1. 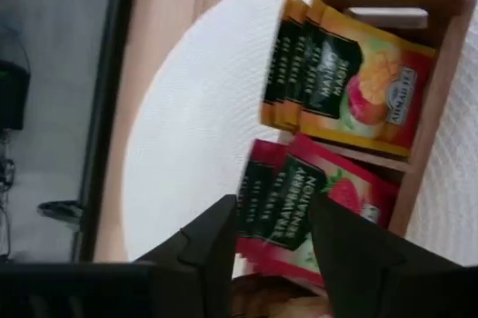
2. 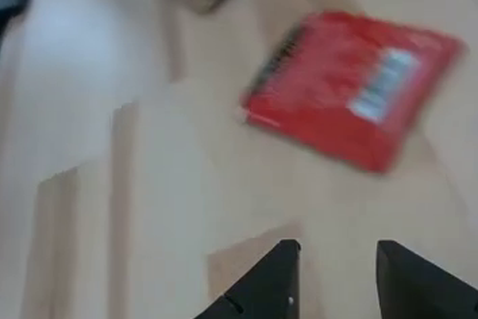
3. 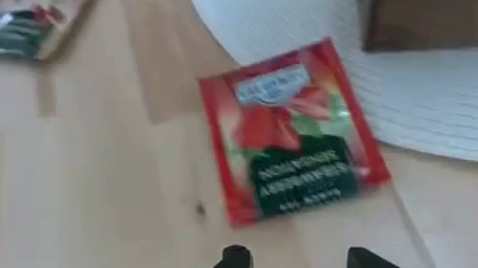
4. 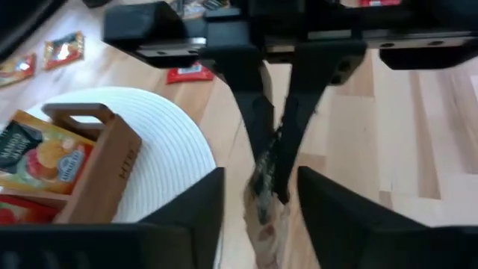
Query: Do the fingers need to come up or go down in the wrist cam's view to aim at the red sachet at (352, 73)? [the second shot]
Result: Move the hand up.
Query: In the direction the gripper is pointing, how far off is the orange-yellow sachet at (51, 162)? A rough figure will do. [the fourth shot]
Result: Looks like 102 millimetres.
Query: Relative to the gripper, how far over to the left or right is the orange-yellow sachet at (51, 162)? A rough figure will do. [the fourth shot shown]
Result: Maybe 184 millimetres left.
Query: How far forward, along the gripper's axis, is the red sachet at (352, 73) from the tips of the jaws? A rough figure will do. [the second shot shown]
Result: The red sachet at (352, 73): 80 millimetres.
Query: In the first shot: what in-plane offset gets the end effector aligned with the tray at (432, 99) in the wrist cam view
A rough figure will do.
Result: Shift 76 millimetres right and 34 millimetres up.
